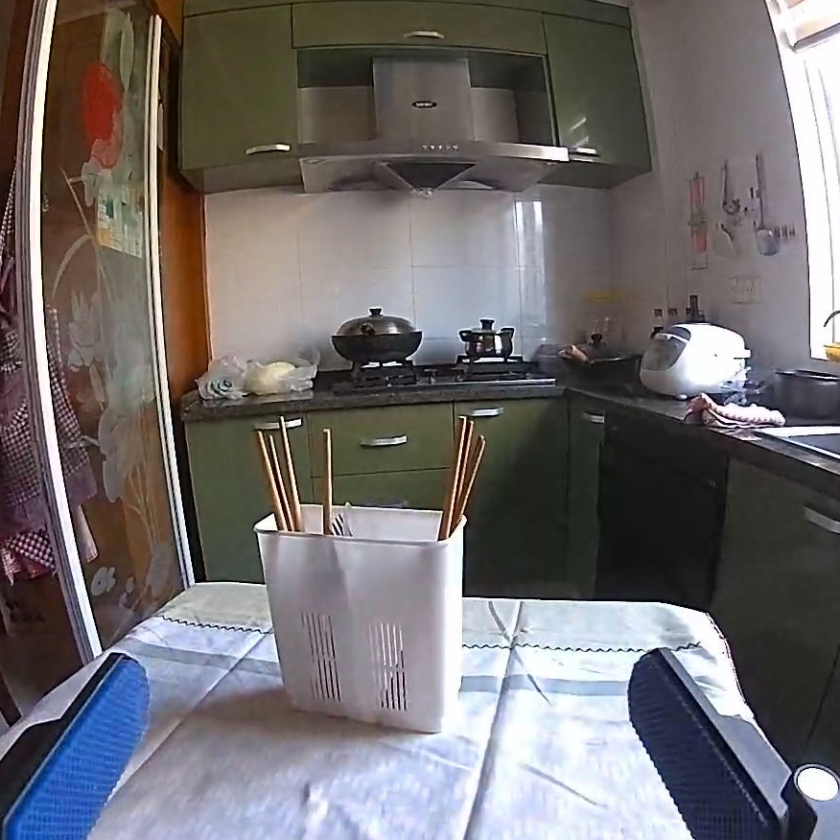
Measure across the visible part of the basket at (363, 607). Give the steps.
Actual size ~ 16.4 cm
Opposite edges: (354, 718), (360, 507)
Apparent size = sqrt((360 - 354)**2 + (718 - 507)**2) = 211 px
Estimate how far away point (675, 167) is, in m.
1.77
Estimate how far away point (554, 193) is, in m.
2.23
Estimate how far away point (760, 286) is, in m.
1.50
